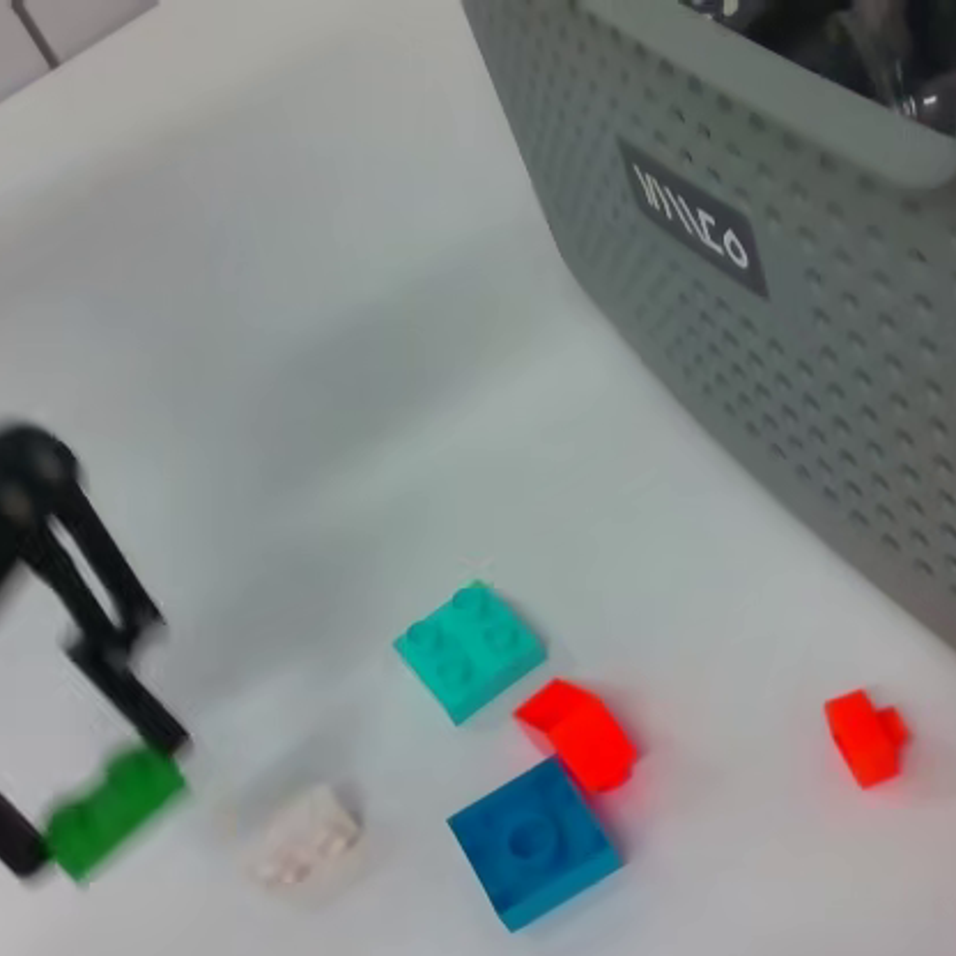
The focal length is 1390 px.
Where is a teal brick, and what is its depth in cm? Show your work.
Position in the image: (469, 651)
Endpoints: (426, 683), (519, 612)
Size in the image = sqrt((519 - 426)^2 + (683 - 612)^2) = 117 px
Physical size: about 3.2 cm
Depth = focal length * physical size / size in the image = 1390 * 3.2 / 117 = 38.0 cm
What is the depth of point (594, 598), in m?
0.387
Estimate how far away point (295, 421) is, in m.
0.486
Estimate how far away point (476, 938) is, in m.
0.338
